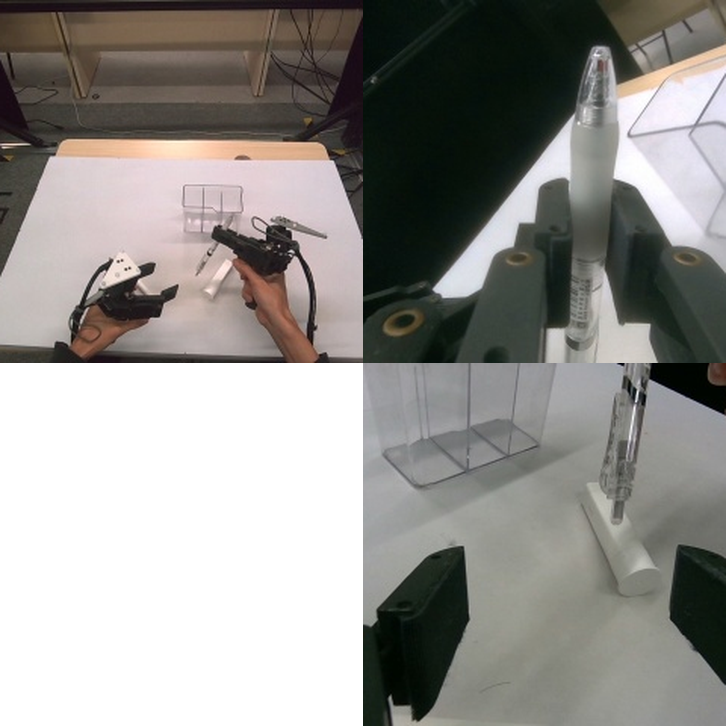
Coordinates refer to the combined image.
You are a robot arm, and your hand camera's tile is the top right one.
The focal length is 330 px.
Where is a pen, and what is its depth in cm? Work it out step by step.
Position in the image: (592, 174)
Edge pixels: (571, 203), (610, 205)
Size in pixels = √((610 − 571)² + (205 − 203)²) = 39 px
Actual size ≈ 1.0 cm
Depth = focal length × actual size / size in pixels = 330 × 1.0 / 39 = 8.5 cm
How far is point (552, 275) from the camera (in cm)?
7.5
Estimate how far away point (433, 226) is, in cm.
118.7
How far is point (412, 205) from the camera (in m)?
1.154
